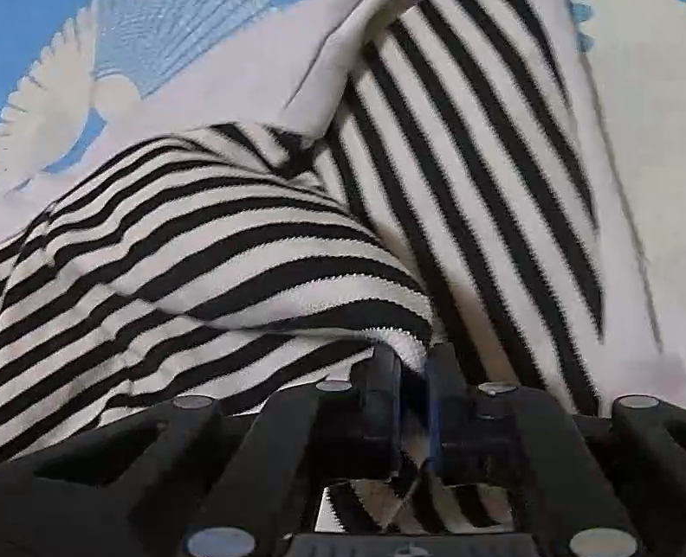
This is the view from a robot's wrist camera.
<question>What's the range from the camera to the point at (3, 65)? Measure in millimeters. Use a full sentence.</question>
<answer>The depth of the point at (3, 65) is 480 mm.</answer>
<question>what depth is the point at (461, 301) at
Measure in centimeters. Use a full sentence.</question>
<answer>Measured from the camera, the point at (461, 301) is 22.1 cm away.</answer>
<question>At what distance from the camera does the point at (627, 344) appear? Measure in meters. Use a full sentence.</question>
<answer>Along the camera's viewing axis, the point at (627, 344) is 0.190 m out.</answer>
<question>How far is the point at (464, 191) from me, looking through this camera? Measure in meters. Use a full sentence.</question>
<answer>The distance between the lens and the point at (464, 191) is 0.231 m.</answer>
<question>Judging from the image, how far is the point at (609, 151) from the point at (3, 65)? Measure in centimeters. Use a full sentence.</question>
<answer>Taking depth into account, the point at (609, 151) and the point at (3, 65) are 48.5 cm apart.</answer>
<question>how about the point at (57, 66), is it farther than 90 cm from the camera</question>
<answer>no</answer>
